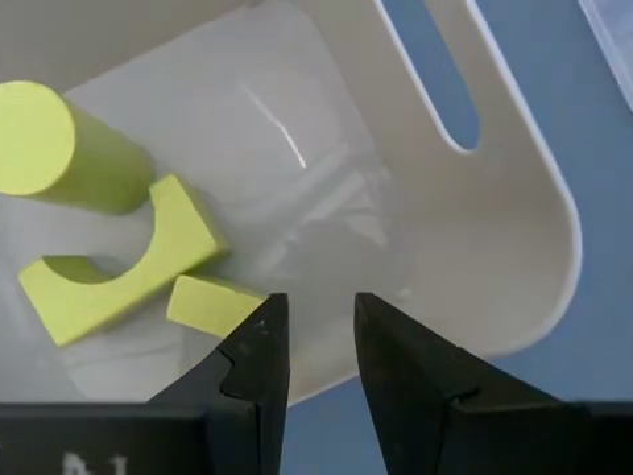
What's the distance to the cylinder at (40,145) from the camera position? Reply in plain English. Measured from the camera, the cylinder at (40,145) is 109 millimeters away.
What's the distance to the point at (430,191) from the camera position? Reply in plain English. Measured from the camera, the point at (430,191) is 147 millimeters away.
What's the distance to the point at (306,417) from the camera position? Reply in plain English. Measured from the camera, the point at (306,417) is 165 millimeters away.
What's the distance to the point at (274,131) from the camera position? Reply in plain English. Measured from the camera, the point at (274,131) is 168 millimeters away.
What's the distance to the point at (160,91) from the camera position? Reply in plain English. Measured from the camera, the point at (160,91) is 168 millimeters away.
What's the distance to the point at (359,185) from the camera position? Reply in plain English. Measured from the camera, the point at (359,185) is 168 millimeters away.
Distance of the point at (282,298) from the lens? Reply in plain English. In camera coordinates, the point at (282,298) has a depth of 100 millimeters.
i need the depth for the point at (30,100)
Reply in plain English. Seen from the camera, the point at (30,100) lies at a depth of 109 millimeters.
